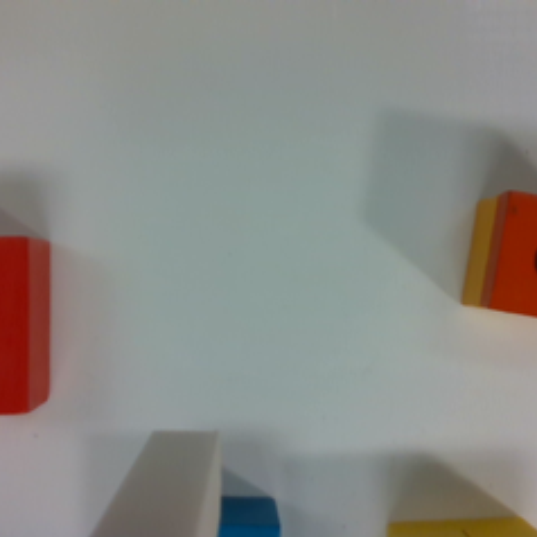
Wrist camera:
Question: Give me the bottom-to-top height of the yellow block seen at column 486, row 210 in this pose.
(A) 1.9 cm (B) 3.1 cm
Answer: A

